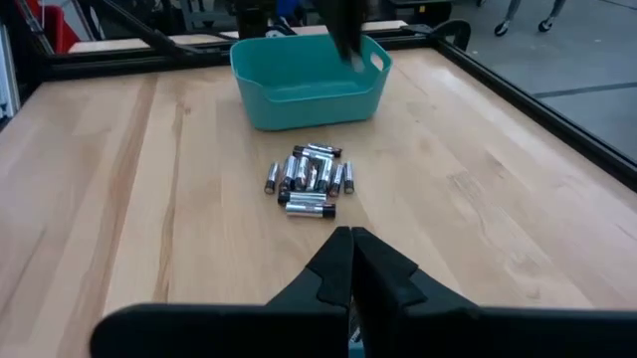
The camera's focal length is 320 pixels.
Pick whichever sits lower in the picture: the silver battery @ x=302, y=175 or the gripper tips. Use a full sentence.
In the picture, the gripper tips appear lower than the silver battery @ x=302, y=175.
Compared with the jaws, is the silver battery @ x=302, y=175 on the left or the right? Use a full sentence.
The silver battery @ x=302, y=175 lies to the gripper's left.
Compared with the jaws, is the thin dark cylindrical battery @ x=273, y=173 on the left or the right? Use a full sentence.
The thin dark cylindrical battery @ x=273, y=173 lies to the gripper's left.
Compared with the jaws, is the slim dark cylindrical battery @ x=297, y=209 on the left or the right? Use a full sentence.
The slim dark cylindrical battery @ x=297, y=209 lies to the gripper's left.
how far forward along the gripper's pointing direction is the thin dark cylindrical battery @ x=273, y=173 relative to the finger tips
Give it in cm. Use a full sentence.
The along-axis distance from the fingertips to the thin dark cylindrical battery @ x=273, y=173 works out to 24.2 cm.
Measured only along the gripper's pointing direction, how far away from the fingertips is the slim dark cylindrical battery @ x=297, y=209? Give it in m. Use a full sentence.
Ignoring sideways offset, the slim dark cylindrical battery @ x=297, y=209 is ahead of the fingertips along the gripper's axis by 0.191 m.
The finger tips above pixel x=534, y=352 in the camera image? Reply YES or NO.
YES.
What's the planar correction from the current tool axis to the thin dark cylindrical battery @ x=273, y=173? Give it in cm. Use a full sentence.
The in-plane displacement from the gripper axis to the thin dark cylindrical battery @ x=273, y=173 amounts to 6.4 cm to the left and 6.2 cm down.
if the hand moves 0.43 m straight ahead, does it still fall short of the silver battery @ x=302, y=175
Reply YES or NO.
NO
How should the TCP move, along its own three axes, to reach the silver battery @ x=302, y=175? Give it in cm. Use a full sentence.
Using the gripper's own axes, the move from the fingertips to the silver battery @ x=302, y=175 is 3.2 cm to the left, 6.1 cm down and 23.3 cm forward.
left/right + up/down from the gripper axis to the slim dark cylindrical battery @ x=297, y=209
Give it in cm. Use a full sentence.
Aligning the claw with the slim dark cylindrical battery @ x=297, y=209 in the gripper frame takes 3.5 cm to the left and 8.2 cm down.
